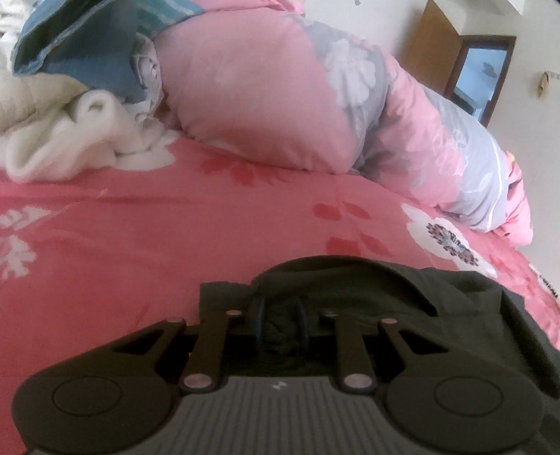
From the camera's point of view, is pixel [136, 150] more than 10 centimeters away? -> Yes.
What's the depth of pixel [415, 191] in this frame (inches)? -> 20.7 inches, roughly.
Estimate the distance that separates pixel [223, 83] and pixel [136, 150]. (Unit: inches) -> They're about 5.9 inches apart.
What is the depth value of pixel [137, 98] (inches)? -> Close to 11.8 inches.
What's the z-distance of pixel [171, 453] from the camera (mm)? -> Around 34 millimeters.
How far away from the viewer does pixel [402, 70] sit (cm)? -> Somewhere near 43.1 centimeters.
